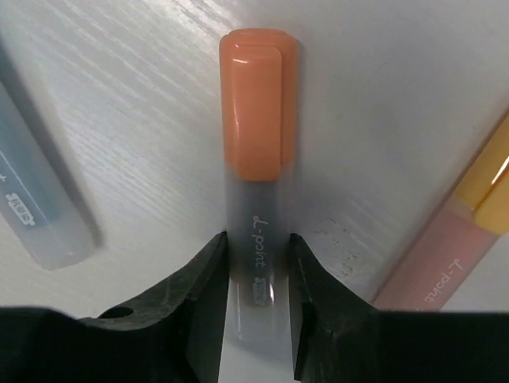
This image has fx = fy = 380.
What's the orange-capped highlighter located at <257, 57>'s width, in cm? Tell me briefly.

Maybe 2.1 centimeters.

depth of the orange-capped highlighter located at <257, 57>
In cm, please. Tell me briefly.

10.4 centimeters, roughly.

